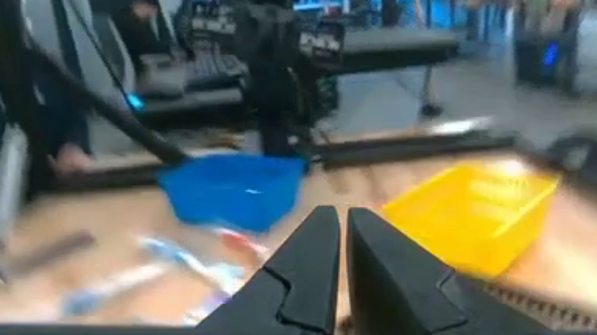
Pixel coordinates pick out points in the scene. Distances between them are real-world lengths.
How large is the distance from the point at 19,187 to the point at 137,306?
34.7 centimetres

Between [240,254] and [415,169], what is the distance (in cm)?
31.7

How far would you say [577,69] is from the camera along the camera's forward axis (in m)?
3.97

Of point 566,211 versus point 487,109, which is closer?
point 566,211

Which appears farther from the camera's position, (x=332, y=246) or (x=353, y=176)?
(x=353, y=176)

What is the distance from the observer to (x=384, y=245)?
3.36 inches

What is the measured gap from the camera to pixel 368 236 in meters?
0.09

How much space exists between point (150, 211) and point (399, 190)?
32.5 cm

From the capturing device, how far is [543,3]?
155.02 inches

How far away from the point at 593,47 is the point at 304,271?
4548 millimetres

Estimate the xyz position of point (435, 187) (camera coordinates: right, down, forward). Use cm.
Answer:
(14.7, 2.1, 54.4)

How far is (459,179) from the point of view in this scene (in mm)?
569

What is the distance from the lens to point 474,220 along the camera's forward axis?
0.56m

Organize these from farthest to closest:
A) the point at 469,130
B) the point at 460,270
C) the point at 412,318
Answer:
the point at 469,130 → the point at 460,270 → the point at 412,318

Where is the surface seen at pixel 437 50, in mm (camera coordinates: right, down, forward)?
(309, -260, 1110)

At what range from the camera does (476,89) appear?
14.559ft

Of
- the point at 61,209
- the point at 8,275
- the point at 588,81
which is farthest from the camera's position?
the point at 588,81

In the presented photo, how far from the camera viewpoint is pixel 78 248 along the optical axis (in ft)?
1.89

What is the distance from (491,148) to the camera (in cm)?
77.4

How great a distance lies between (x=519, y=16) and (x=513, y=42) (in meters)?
0.22

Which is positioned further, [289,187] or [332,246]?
[289,187]

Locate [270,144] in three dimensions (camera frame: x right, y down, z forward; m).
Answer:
(-0.041, -0.036, 0.758)

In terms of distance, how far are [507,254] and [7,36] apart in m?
0.66
